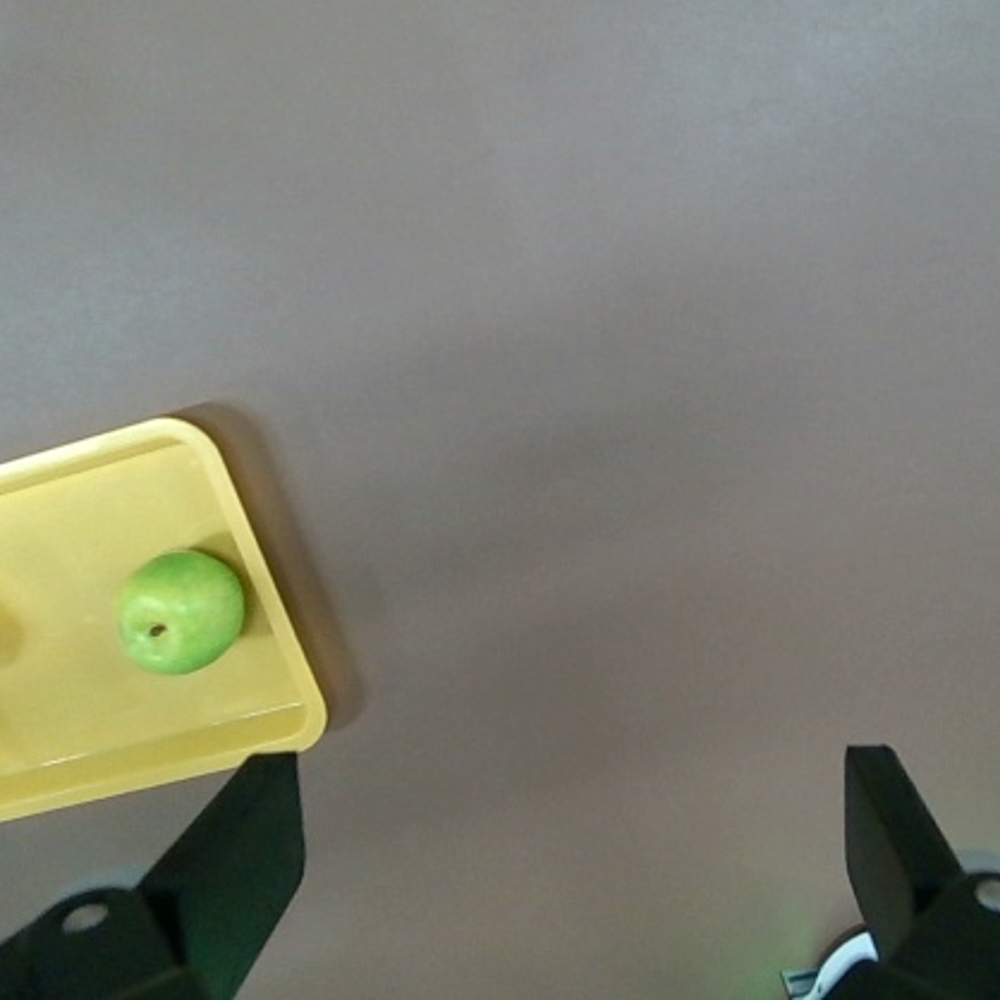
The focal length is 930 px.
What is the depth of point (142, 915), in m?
0.109
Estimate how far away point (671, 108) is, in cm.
56.7
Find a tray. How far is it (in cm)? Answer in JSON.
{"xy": [37, 539], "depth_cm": 67.1}
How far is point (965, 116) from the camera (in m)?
0.557
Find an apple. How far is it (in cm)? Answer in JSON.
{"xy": [185, 599], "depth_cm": 60.5}
